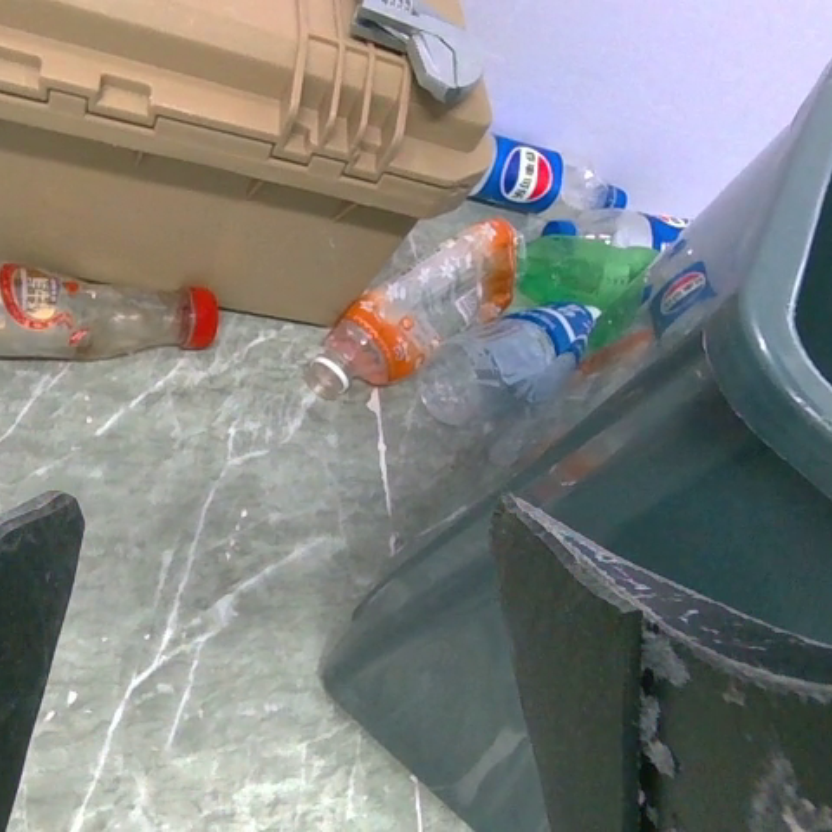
How far should you strafe to line up with the tan toolbox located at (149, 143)? No need to be exact. Tell me briefly.
Estimate: 8 cm left.
How much does the wrist need to advance for the fingertips to be even with the tan toolbox? No need to be exact. Tell me briefly.
Looks like 25 cm.
